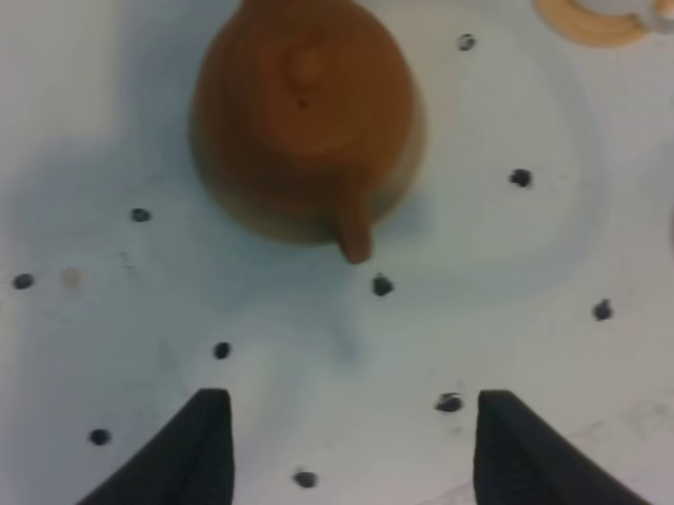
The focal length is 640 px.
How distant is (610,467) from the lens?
0.926 ft

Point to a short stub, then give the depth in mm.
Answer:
(355,229), 246 mm

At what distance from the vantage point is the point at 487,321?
0.291m

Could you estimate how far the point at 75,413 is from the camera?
0.935ft

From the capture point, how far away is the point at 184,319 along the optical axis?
0.955ft

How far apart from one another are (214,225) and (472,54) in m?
0.147

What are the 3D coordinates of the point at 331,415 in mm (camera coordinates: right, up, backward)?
(-2, -74, -285)

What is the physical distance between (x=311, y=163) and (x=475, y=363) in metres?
0.121

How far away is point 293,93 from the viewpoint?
0.758ft

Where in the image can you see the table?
(125, 346)

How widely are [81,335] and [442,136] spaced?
189mm

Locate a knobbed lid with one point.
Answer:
[305, 64]

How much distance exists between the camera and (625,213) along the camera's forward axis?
29.8 cm

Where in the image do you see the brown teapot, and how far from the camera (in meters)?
(305, 137), 0.233 meters

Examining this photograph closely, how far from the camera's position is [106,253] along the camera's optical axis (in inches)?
11.62

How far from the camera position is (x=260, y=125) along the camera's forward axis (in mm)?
233

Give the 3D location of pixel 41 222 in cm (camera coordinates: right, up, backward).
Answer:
(-13.5, 1.2, -29.7)

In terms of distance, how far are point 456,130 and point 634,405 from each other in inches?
5.77
